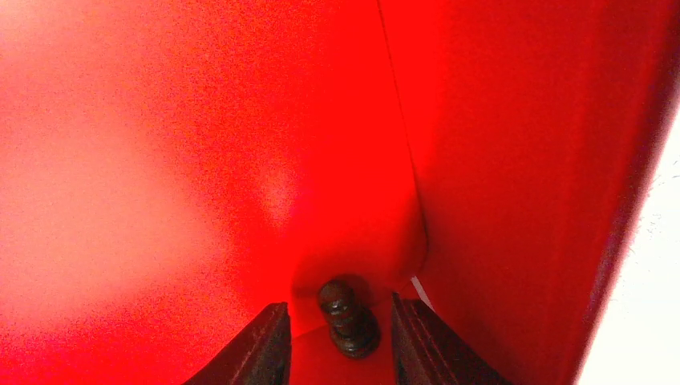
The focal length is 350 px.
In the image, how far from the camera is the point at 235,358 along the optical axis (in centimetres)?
6.2

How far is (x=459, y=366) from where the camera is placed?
2.27 inches

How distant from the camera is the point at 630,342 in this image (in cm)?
21.1

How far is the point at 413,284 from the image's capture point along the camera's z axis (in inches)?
4.49

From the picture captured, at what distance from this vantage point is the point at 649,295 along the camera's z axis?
0.177 metres

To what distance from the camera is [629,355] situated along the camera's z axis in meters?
0.223

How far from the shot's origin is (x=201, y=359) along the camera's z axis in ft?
0.351

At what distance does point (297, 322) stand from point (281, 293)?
0.014 m

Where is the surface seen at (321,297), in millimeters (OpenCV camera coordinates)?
(-6, 30, 101)

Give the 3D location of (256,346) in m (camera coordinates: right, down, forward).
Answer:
(-0.017, 0.029, 0.067)

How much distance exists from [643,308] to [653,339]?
2.22 inches

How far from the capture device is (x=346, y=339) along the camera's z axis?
0.102m

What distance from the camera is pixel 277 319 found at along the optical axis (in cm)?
8.0

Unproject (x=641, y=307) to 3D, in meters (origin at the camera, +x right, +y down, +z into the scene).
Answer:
(0.161, 0.060, 0.183)
